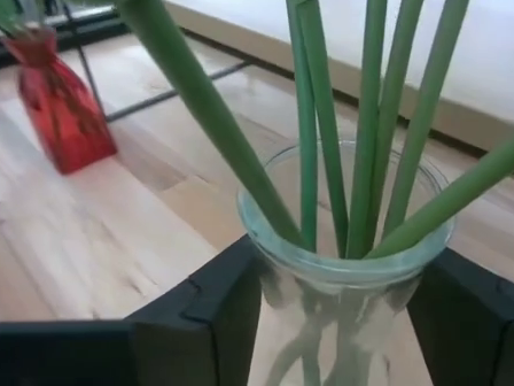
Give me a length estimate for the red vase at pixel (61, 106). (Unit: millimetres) about 109 mm
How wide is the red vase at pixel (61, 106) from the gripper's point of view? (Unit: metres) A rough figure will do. about 0.05 m
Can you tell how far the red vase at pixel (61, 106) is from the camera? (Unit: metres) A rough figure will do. about 0.30 m
